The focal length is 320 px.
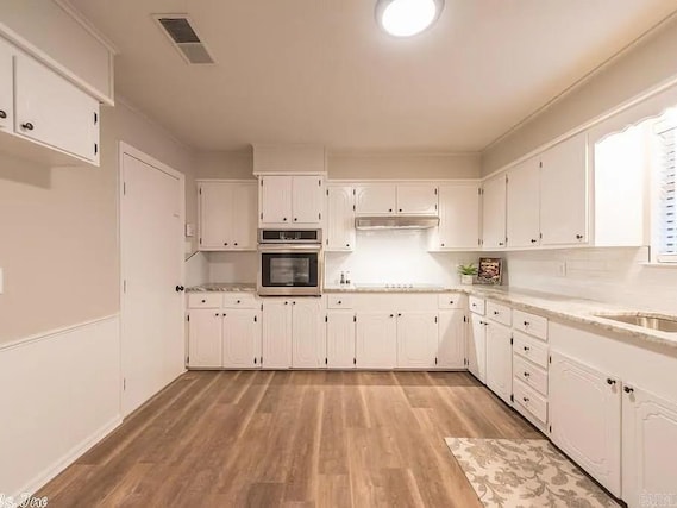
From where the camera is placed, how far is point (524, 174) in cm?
302

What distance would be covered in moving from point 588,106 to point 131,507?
12.3 ft

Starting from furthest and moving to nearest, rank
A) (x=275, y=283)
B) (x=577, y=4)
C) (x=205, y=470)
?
(x=275, y=283) > (x=205, y=470) > (x=577, y=4)

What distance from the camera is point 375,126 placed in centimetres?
312

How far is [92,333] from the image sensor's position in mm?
2135

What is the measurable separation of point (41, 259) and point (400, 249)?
3.41 meters

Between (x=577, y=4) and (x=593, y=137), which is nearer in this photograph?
(x=577, y=4)

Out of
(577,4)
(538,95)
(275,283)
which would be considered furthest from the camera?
(275,283)

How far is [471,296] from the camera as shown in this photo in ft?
11.2

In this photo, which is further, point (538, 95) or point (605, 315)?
point (538, 95)

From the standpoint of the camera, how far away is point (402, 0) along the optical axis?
5.02 feet

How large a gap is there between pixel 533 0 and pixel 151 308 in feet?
11.3

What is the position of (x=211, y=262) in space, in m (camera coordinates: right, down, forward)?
(-1.64, 0.11, 4.07)

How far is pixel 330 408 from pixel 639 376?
79.9 inches

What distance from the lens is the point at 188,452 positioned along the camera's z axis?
6.81ft

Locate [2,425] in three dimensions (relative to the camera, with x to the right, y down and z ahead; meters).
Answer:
(-1.66, 0.85, 1.55)

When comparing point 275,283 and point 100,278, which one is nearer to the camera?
point 100,278

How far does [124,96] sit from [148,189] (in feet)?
2.46

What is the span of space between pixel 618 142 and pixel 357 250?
263 cm

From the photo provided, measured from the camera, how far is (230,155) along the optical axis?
153 inches

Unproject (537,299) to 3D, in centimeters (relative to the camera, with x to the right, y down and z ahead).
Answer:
(162, 37, 263)

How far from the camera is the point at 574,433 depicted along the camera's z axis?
194cm

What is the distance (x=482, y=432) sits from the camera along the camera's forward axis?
2.35 m
